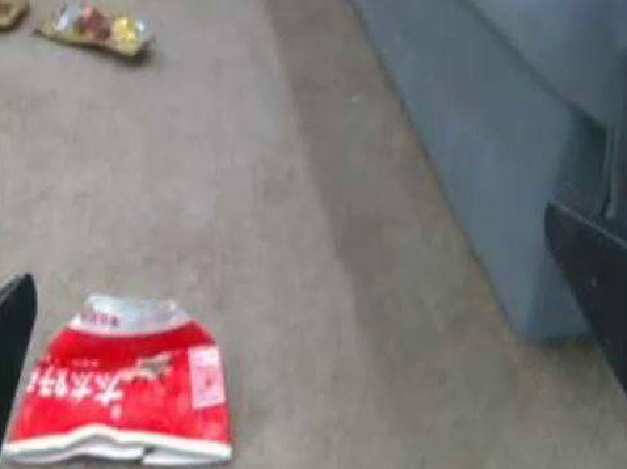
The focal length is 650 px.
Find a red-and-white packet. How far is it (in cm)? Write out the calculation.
Pixel: (127, 387)
Edge pixels: (32, 378), (225, 382)
Size in pixels = √((225 − 32)² + (382 − 378)²) = 193 px
True size ≈ 15.0 cm
Depth = focal length × true size ÷ size in pixels = 650 × 15.0 ÷ 193 = 50.5 cm
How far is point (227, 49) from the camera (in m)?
0.894
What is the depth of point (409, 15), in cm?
69.3
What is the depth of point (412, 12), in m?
0.685
